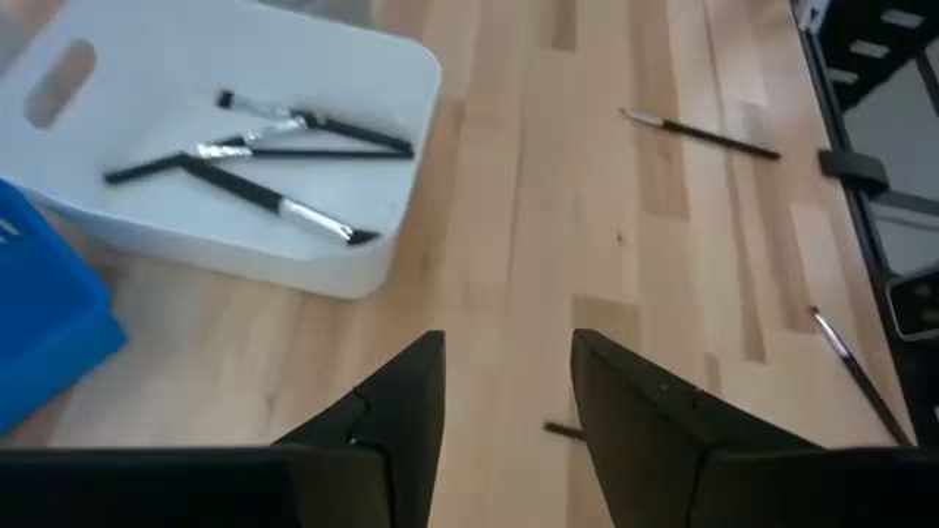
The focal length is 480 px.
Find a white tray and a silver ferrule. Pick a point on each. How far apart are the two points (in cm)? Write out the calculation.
White tray: at (181, 49), depth: about 29.5 cm
Silver ferrule: at (298, 213), depth: about 28.5 cm
Difference across the image: about 13.1 cm
Depth difference = 29.5 - 28.5 = 1.0 cm
Straight-line distance = sqrt(difference across the image^2 + depth difference^2) = sqrt(13.1^2 + 1.0^2) = 13.1 cm
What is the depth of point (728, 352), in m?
0.309
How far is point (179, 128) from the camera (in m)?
0.311
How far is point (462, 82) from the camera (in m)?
0.373
